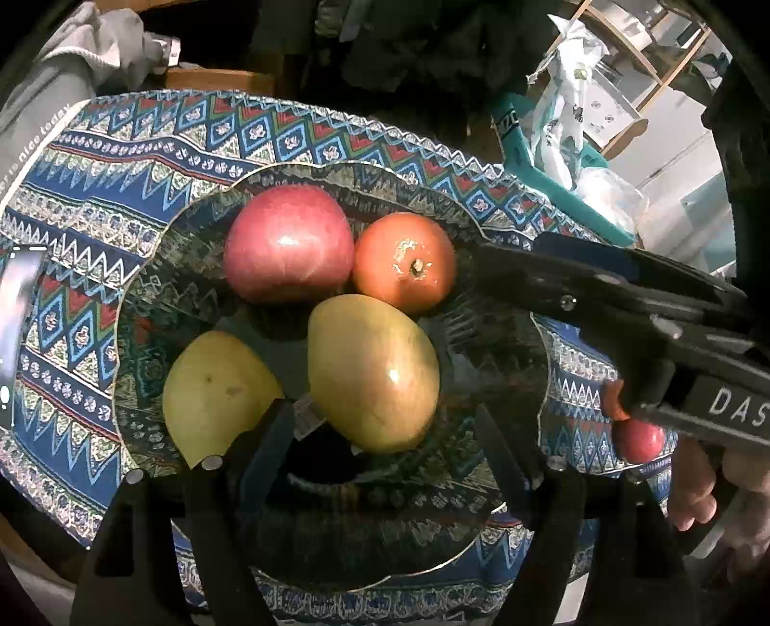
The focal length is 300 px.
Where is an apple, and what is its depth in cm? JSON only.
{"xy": [289, 243], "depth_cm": 12.9}
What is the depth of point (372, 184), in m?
0.181
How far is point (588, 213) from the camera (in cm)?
39.7
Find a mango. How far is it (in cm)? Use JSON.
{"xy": [373, 373], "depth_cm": 12.3}
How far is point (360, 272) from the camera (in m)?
0.160
